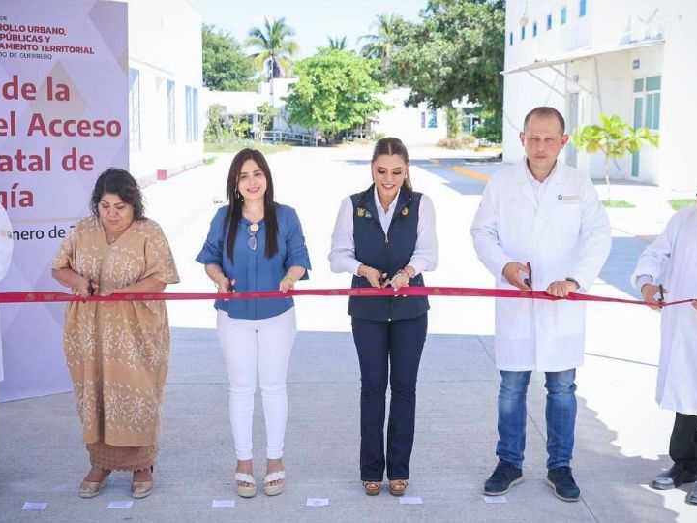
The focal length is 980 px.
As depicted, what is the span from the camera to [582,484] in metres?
5.10

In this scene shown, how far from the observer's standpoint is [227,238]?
15.7 ft

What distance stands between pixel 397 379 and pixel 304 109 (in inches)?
2479

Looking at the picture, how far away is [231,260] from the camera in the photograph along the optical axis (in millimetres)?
4780

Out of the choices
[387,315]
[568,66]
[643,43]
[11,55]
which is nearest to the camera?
[387,315]

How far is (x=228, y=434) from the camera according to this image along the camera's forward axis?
19.4ft

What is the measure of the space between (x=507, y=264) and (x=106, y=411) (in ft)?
6.74

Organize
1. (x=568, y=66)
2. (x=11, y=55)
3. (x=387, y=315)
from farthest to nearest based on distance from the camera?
(x=568, y=66) → (x=11, y=55) → (x=387, y=315)

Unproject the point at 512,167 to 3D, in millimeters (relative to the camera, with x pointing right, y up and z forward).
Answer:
(824, 474, 4947)

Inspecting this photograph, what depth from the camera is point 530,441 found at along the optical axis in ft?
19.0

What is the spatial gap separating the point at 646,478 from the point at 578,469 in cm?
36

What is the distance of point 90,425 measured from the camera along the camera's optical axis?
4.77 metres

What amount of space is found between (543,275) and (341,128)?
203ft

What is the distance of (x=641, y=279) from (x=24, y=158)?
3.85 metres

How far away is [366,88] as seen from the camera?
66.6 metres

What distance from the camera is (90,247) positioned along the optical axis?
15.6 feet

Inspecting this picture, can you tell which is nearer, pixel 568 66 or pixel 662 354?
pixel 662 354

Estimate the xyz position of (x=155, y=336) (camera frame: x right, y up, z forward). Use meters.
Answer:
(-0.95, -0.37, 4.85)

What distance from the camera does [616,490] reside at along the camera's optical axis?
197 inches

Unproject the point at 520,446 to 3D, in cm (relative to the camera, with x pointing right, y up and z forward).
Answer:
(87, -94, 497)

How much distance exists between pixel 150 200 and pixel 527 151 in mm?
15166

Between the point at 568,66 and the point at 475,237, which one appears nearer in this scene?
the point at 475,237

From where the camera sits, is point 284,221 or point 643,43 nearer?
point 284,221
